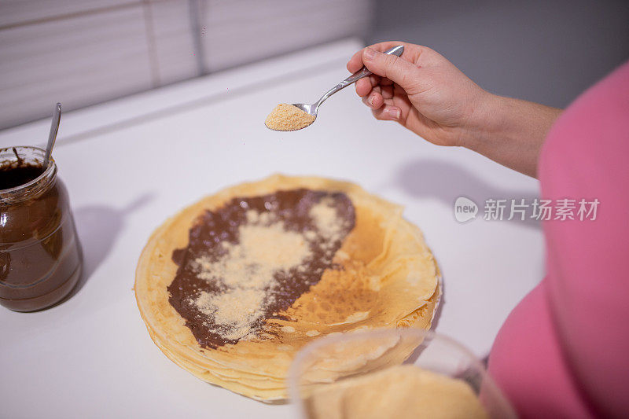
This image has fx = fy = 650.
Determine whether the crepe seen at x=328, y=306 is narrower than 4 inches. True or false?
false
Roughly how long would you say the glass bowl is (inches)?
4.8 inches
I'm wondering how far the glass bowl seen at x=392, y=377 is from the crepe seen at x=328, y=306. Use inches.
6.3 inches
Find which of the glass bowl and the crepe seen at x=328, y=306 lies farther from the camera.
the crepe
